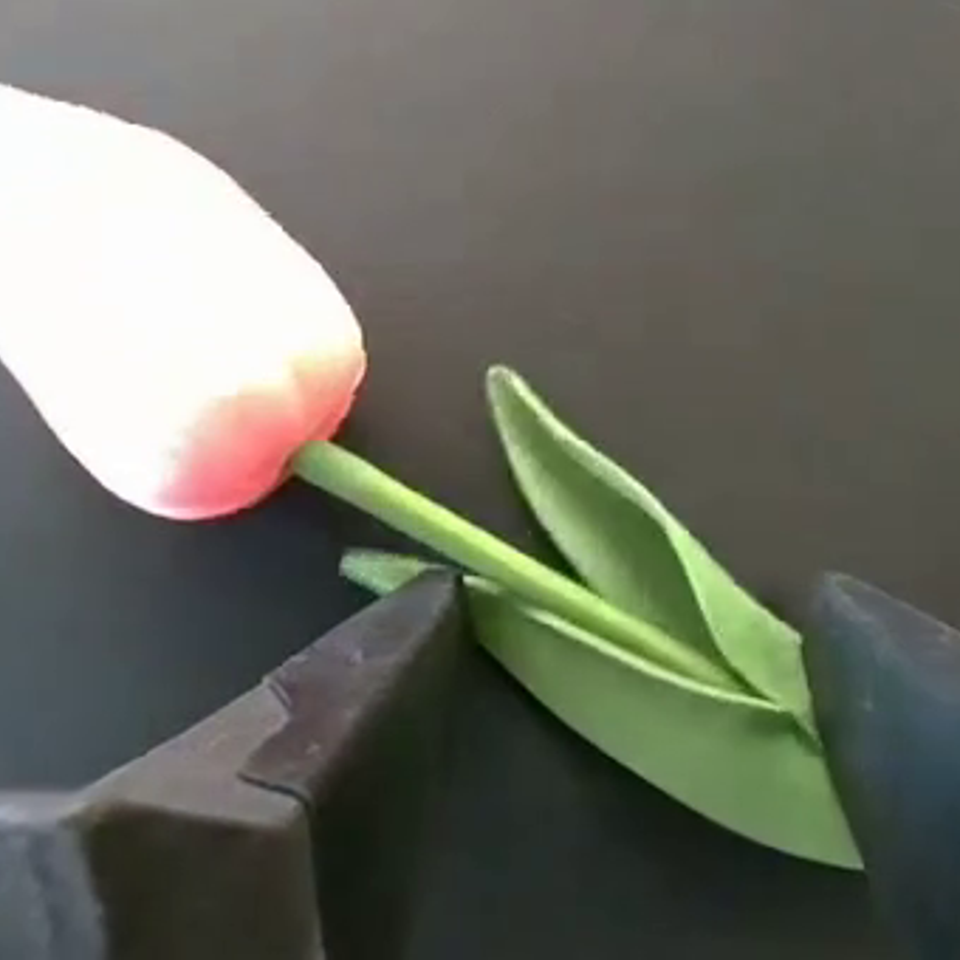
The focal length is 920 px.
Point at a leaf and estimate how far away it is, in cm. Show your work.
Position in the image: (639, 580)
Edge pixels: (496, 422), (811, 721)
Span in pixels = √((811 - 496)² + (721 - 422)²) = 434 px
True span ≈ 4.9 cm
Distance = focal length × true span / span in pixels = 920 × 4.9 / 434 = 10.4 cm
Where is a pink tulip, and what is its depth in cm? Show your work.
Position in the image: (145, 295)
Edge pixels: (15, 376), (221, 171)
Span in pixels = √((221 - 15)² + (376 - 171)²) = 291 px
True span ≈ 2.9 cm
Distance = focal length × true span / span in pixels = 920 × 2.9 / 291 = 9.2 cm
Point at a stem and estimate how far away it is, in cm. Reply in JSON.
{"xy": [529, 583], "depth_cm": 9.8}
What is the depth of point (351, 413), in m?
0.109
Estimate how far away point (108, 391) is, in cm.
8.3
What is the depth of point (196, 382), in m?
0.083
